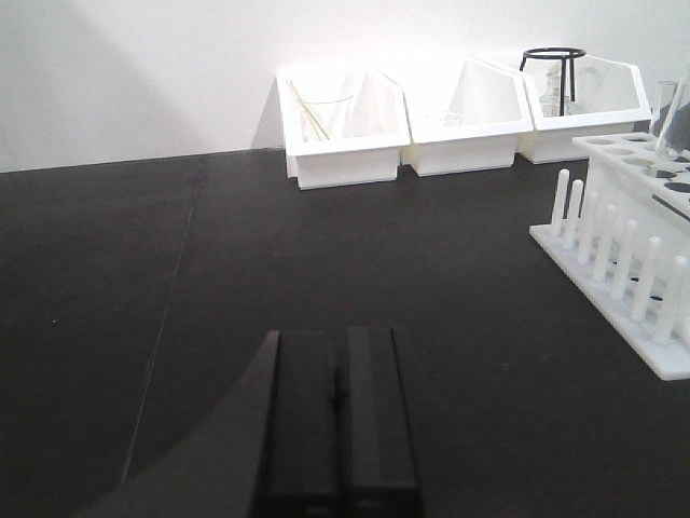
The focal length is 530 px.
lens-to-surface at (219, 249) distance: 0.560 m
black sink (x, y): not visible
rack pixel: (625, 243)
